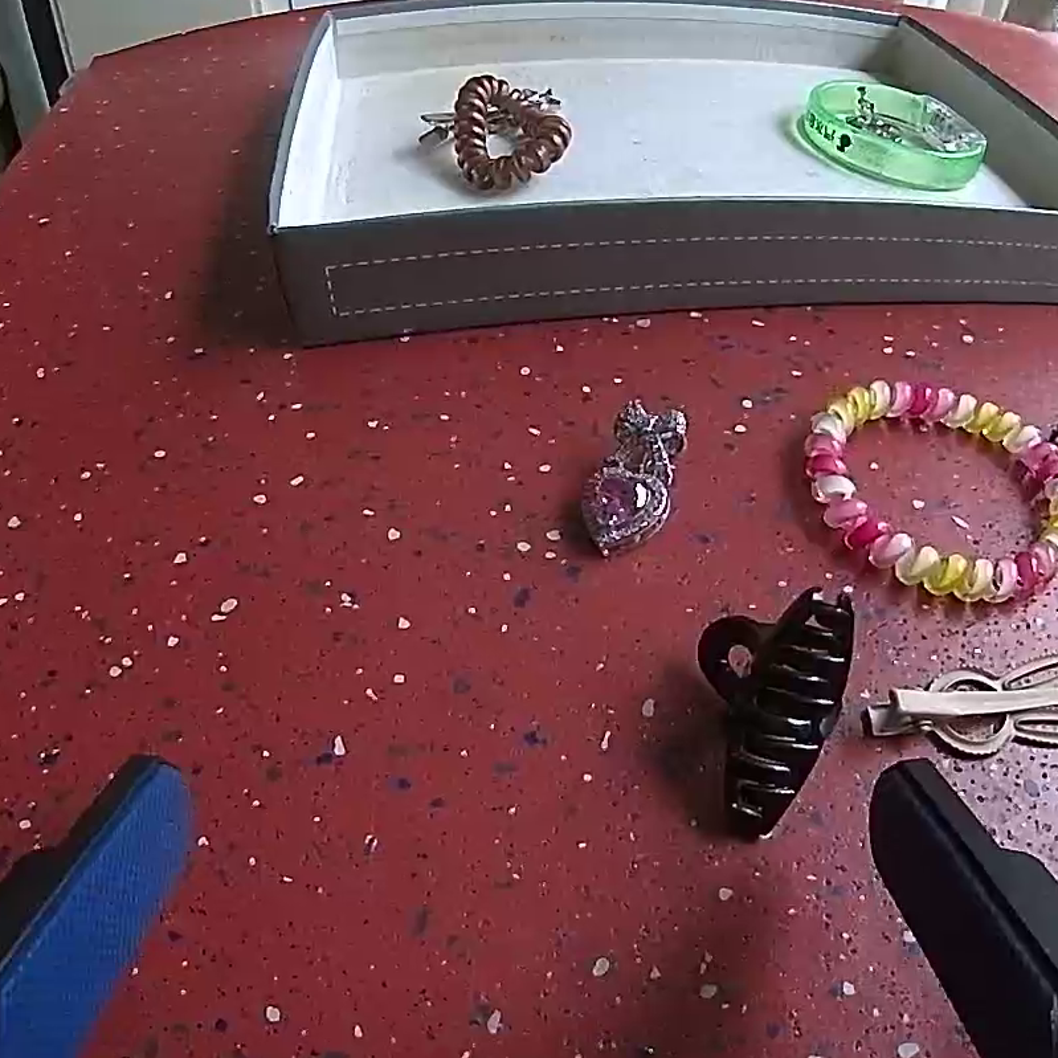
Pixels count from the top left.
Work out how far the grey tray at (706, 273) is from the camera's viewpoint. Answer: about 21 cm
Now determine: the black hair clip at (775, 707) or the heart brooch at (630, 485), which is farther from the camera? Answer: the heart brooch
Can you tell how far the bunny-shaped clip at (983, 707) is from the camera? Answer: about 14 cm
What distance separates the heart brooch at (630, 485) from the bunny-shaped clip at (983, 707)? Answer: about 8 cm
